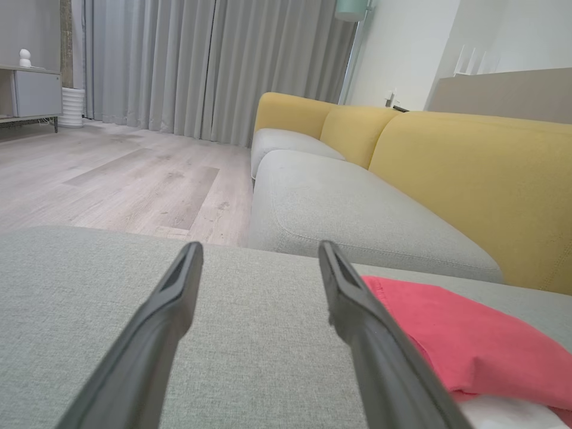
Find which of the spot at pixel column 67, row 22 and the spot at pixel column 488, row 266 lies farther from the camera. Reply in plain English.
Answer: In this photo, of the spot at pixel column 67, row 22 and the spot at pixel column 488, row 266, the more distant one is the spot at pixel column 67, row 22.
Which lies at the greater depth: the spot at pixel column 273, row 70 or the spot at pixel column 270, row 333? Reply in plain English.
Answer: Between the spot at pixel column 273, row 70 and the spot at pixel column 270, row 333, the object deeper in the scene is the spot at pixel column 273, row 70.
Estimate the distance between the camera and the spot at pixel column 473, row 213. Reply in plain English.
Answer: From where the picture was taken, the spot at pixel column 473, row 213 is about 896mm away.
